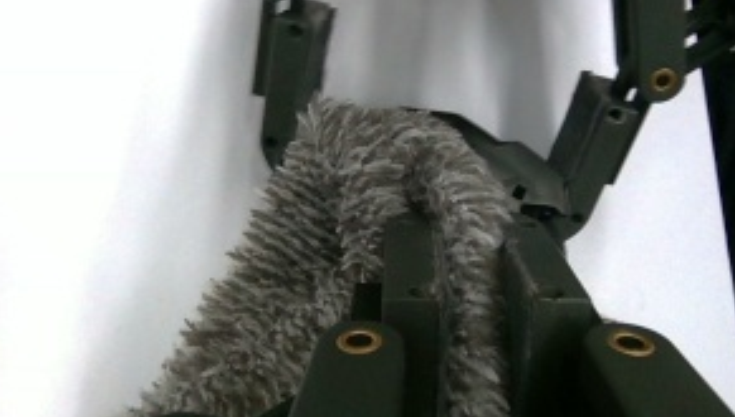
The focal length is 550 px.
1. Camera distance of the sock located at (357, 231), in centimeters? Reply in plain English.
Roughly 9.8 cm.
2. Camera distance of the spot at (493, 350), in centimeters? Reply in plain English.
Roughly 8.3 cm.
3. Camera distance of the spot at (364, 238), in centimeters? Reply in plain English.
Roughly 9.7 cm.
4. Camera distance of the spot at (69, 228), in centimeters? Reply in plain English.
Roughly 15.8 cm.
